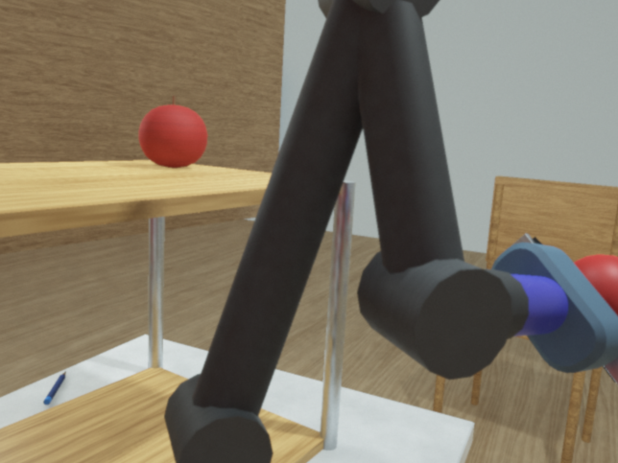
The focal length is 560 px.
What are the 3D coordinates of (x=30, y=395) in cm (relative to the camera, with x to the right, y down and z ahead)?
(-35.6, 20.9, 71.2)

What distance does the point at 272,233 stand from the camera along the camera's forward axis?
0.332m

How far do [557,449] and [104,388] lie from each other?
63.47 inches

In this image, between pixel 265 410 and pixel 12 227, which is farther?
pixel 265 410

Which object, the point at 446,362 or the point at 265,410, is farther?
the point at 265,410

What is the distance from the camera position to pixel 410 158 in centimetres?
29.8

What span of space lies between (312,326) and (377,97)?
8.398ft

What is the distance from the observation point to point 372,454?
0.626 meters

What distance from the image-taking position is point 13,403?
0.691m

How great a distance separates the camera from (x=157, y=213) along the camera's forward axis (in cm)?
37.7

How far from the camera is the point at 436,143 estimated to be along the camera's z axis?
11.94 inches

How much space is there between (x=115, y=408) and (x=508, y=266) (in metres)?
0.491

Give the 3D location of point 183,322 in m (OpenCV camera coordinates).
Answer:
(-0.618, 0.450, 2.758)

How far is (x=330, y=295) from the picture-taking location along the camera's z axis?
60.1 cm

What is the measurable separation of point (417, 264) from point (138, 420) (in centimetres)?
48.1

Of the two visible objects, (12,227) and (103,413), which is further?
(103,413)

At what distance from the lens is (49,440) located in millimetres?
594
